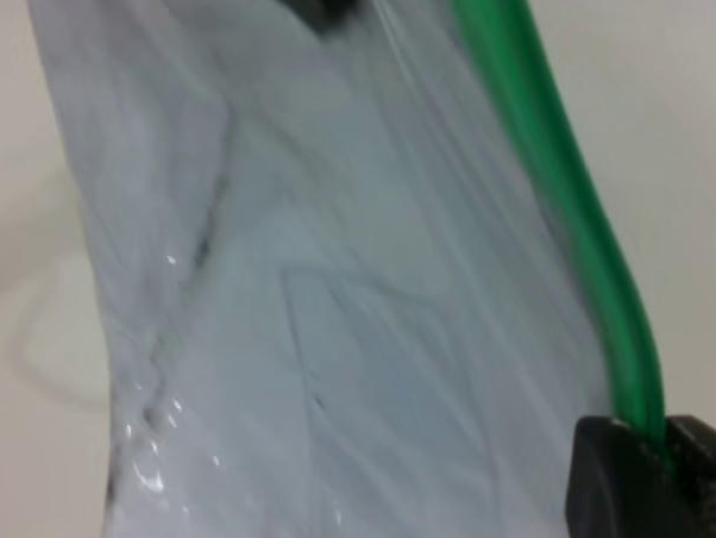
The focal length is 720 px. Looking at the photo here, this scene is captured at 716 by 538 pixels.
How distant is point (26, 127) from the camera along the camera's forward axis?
1.379 ft

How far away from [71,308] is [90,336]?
2.0cm

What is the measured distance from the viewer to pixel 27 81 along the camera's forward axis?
43.9 cm

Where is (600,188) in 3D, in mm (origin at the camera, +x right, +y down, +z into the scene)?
(107, -35, 323)

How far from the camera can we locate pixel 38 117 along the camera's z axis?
42.2 cm

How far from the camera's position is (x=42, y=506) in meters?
0.31

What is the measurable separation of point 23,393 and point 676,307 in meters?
0.29

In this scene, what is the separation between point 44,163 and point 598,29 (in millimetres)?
302

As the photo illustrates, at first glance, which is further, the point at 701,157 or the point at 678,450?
the point at 701,157

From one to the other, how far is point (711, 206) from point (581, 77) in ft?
0.30

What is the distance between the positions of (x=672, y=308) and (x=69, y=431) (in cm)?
26.2

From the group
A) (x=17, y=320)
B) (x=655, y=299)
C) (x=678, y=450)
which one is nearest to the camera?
(x=678, y=450)

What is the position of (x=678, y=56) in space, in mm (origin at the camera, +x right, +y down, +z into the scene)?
(151, -100, 347)

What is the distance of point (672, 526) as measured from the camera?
0.09 metres

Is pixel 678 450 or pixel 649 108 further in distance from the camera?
pixel 649 108

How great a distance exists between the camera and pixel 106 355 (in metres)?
0.34

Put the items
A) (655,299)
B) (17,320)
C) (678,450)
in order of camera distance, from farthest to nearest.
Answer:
1. (17,320)
2. (655,299)
3. (678,450)

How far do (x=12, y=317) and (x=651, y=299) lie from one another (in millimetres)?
297

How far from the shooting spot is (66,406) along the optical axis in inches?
12.98

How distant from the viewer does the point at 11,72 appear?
446 millimetres

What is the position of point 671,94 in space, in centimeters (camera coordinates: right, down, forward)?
(14.4, -8.0, 33.9)

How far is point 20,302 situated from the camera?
363 millimetres
